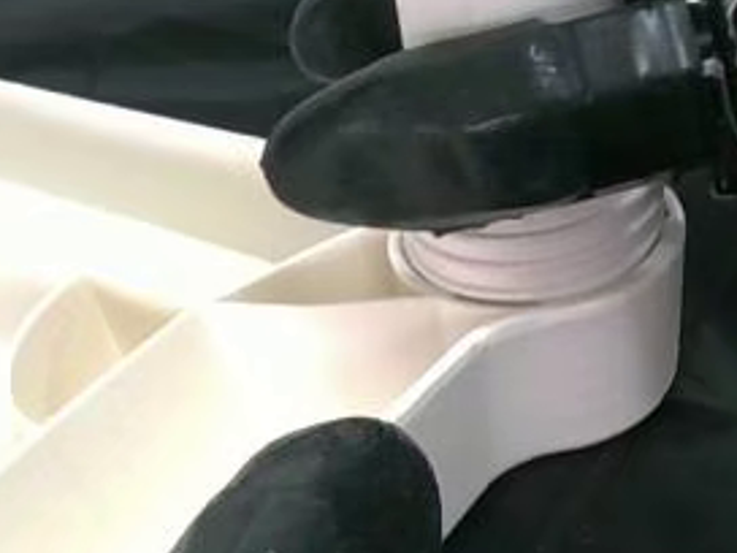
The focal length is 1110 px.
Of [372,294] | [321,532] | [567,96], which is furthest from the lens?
[372,294]

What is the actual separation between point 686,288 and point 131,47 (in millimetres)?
202

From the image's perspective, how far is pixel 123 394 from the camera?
189mm

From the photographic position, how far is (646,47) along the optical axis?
5.97 inches

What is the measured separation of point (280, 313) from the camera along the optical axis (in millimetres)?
199

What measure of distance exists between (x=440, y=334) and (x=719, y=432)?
0.180ft

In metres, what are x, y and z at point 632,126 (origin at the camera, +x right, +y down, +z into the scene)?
(0.037, -0.021, 0.155)

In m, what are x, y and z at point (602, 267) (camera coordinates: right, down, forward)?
(0.039, -0.002, 0.183)

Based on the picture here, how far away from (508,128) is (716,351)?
80 mm

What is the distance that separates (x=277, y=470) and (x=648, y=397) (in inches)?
5.09

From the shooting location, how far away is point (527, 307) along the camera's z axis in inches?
7.32

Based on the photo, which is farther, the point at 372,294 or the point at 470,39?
the point at 372,294

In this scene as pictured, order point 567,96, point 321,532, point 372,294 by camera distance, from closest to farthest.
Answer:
point 321,532, point 567,96, point 372,294

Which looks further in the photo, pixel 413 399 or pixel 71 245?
pixel 71 245

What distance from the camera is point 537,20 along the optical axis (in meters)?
0.161

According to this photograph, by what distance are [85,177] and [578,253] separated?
0.130m

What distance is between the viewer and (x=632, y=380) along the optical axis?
19.6 centimetres

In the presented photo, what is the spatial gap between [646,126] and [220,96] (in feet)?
0.615

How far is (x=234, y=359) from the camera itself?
0.200 m

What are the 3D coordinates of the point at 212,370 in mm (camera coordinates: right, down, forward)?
(-27, 17, 200)

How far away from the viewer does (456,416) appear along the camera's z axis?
0.594 ft

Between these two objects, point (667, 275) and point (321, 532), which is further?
point (667, 275)

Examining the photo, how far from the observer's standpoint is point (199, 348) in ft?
0.654
